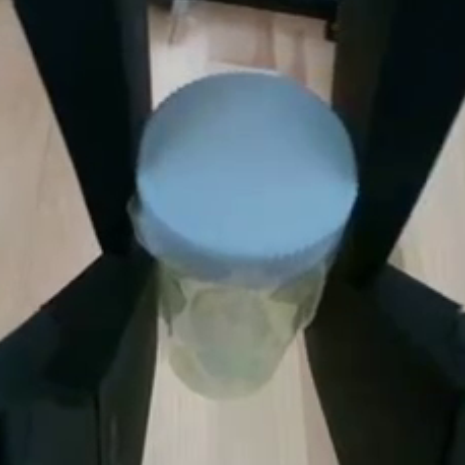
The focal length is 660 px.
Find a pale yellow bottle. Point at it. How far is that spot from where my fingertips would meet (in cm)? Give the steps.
Where the fingertips would meet: at (228, 262), depth ~ 10.9 cm
Pale yellow bottle: at (244, 171), depth ~ 7.6 cm
Ahead = object depth - fingertip depth = 7.6 - 10.9 = -3.3 cm
Right of the fingertips ~ -0.1 cm
Down from the fingertips ~ -1.6 cm
Straight-line distance = sqrt(ahead**2 + right**2 + down**2) = sqrt((-3.3)**2 + (-0.1)**2 + (-1.6)**2) = 3.7 cm
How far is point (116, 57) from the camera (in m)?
0.069
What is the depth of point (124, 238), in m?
0.085
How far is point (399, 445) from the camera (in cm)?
7.0
